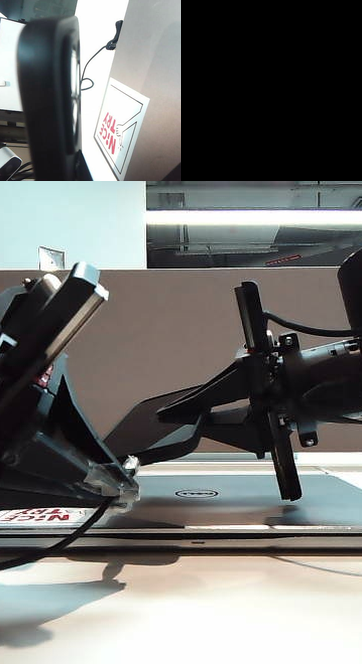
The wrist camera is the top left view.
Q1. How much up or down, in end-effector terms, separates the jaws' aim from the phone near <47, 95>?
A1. The tool-frame vertical offset from the gripper line to the phone near <47, 95> comes out to 5.0 cm up.

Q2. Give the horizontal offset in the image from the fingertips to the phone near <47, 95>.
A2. The off-center distance of the phone near <47, 95> from the gripper centerline is 0.4 cm left.

